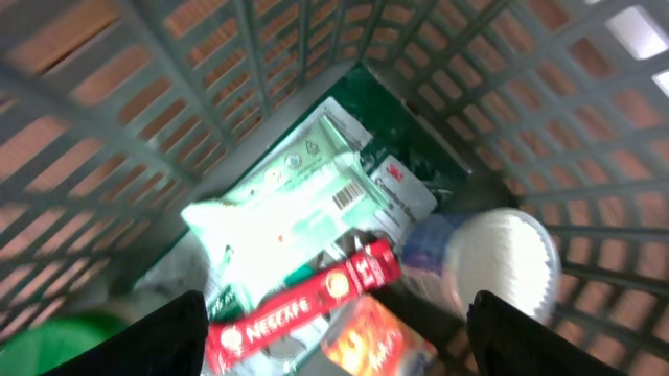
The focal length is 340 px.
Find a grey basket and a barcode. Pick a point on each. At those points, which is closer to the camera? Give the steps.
Grey basket: pixel (157, 87), depth: about 13.0 cm
Barcode: pixel (347, 196), depth: about 26.1 cm
Depths: 13.0 < 26.1
Closer: grey basket
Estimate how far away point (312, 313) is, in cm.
25.2
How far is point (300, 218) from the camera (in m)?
0.263
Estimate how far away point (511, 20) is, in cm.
18.5
